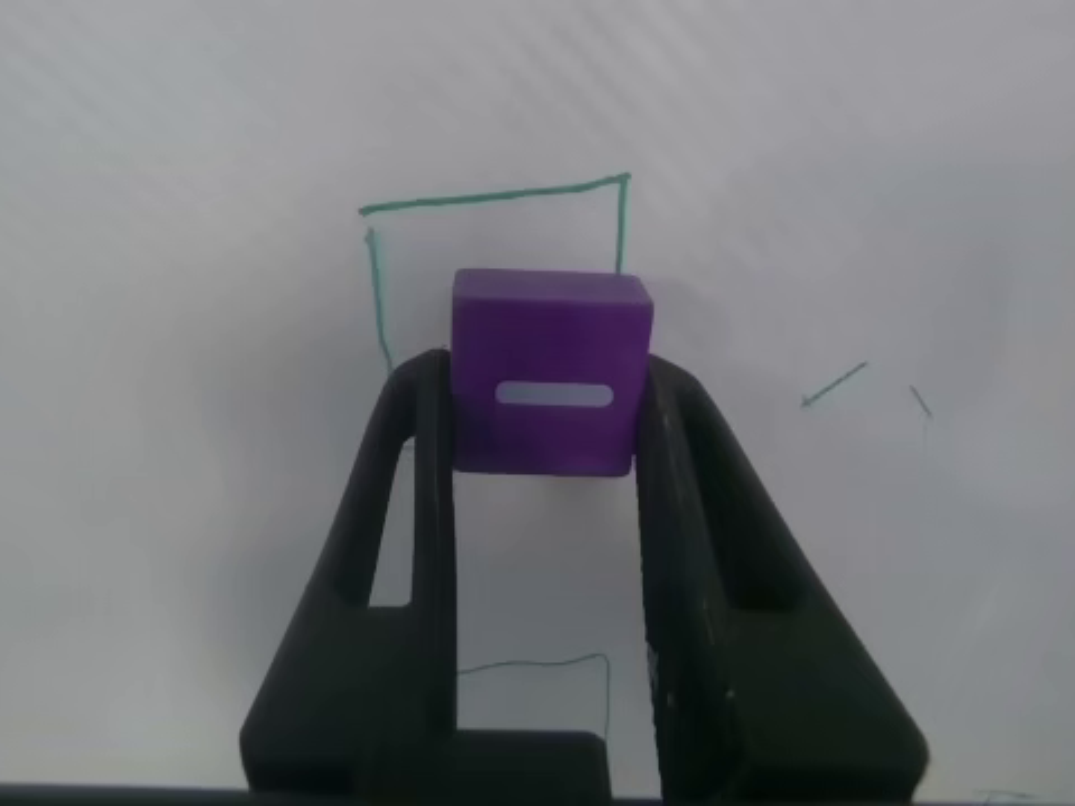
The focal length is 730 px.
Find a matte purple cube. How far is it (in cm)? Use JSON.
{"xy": [549, 325], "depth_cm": 10.7}
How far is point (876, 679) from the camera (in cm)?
6.9
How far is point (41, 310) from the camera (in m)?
0.133
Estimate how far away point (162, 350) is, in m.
0.137
